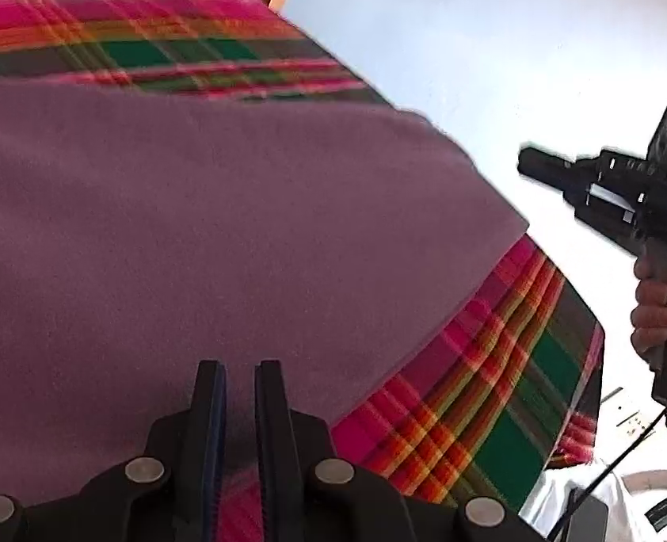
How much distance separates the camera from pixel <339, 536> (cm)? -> around 7.3 cm
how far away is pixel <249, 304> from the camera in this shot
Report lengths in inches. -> around 6.3 in
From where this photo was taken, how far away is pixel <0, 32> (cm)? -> around 20.1 cm
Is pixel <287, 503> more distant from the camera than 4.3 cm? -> yes
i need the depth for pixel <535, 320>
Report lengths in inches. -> around 10.1 in
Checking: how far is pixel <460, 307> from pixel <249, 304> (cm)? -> around 11.0 cm
